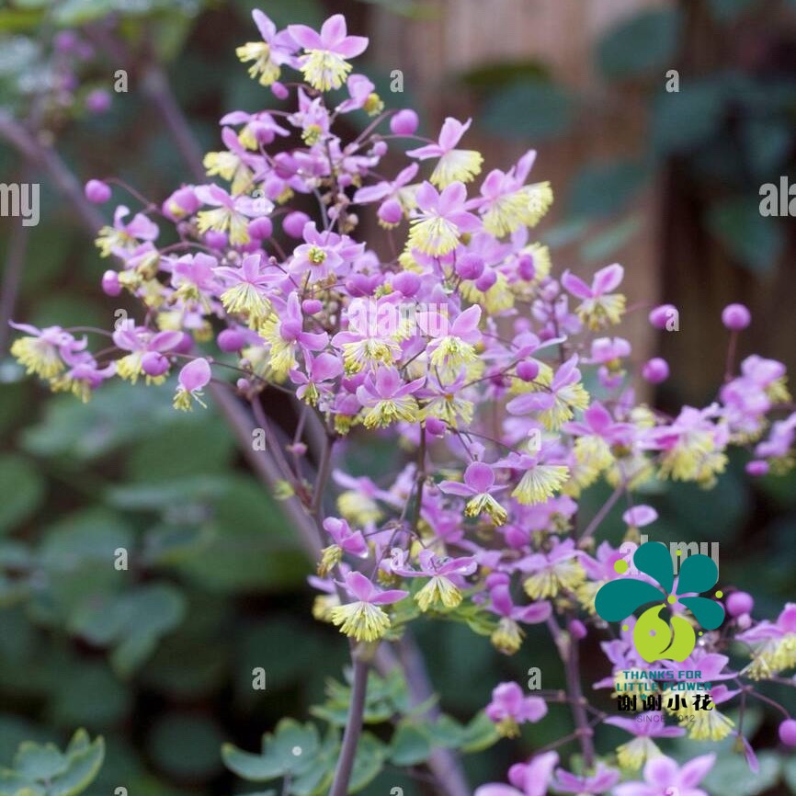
1. Depth order question: does the green leaf at (277, 753) come after the drooping flower at (438, 579) going away from the camera? Answer yes or no.
Yes.
2. is the camera less than 230 millimetres away from the pink flower at (514, 708)
Answer yes or no.
No.
3. Distance of the spot at pixel (645, 632) from the lens? A rough figure will do.
304 millimetres.
4. distance camera the purple flower at (327, 51)
A rough figure will do.
297 millimetres.
5. Would the spot at pixel (325, 184) be more than 420 millimetres from the camera in this shot? Answer yes or no.
No.
6. What distance is the spot at pixel (199, 282) from the camera at? A rough figure will do.
294 millimetres.
